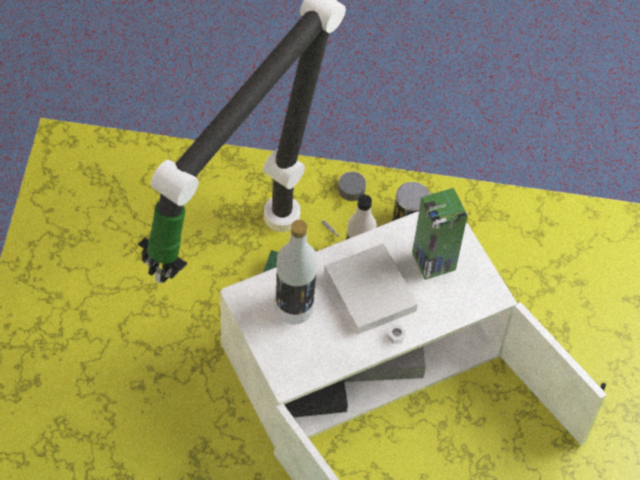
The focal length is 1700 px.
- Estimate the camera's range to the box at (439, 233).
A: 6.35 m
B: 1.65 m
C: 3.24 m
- C
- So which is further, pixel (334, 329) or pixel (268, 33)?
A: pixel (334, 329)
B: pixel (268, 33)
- B
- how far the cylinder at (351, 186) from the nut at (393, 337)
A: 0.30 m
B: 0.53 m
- B
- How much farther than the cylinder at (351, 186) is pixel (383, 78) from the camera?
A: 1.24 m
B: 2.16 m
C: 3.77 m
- A
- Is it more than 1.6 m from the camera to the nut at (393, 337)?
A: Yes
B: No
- A
